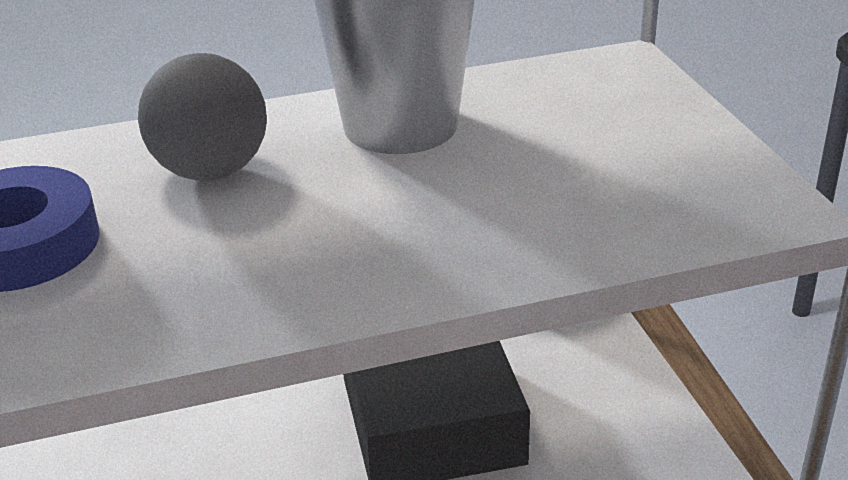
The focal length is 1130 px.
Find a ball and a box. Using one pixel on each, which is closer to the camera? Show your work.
Ball: pixel (202, 116), depth ≈ 47.8 cm
Box: pixel (440, 415), depth ≈ 59.1 cm
Comparison: 47.8 < 59.1
Closer: ball
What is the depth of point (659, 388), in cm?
66.5
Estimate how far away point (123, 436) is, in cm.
64.4
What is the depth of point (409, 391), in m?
0.608
